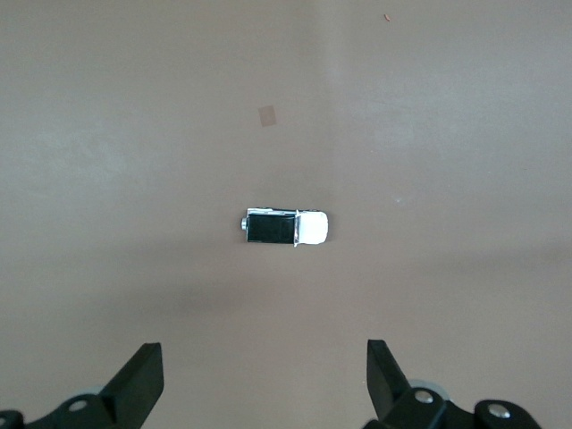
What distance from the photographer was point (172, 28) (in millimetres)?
521

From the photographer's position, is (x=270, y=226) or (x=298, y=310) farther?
(x=298, y=310)

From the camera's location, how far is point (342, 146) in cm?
54.1

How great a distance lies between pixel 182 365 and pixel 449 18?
2.298 ft

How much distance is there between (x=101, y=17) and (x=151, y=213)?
30.5cm

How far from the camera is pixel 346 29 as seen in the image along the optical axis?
517mm

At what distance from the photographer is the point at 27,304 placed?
585mm

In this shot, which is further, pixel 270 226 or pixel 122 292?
pixel 122 292

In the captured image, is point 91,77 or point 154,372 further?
point 91,77

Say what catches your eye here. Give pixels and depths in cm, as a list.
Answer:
- white jeep toy (286, 228): 52.7 cm

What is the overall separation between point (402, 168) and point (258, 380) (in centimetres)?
43.0

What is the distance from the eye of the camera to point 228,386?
1.966 feet

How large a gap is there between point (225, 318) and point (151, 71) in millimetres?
412

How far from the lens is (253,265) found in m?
0.570

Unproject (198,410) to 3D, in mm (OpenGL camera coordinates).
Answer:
(-159, -339, -606)

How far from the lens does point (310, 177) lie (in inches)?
21.63

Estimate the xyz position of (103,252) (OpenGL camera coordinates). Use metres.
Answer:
(-0.307, -0.056, -0.571)

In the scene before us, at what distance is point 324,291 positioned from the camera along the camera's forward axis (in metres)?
0.574
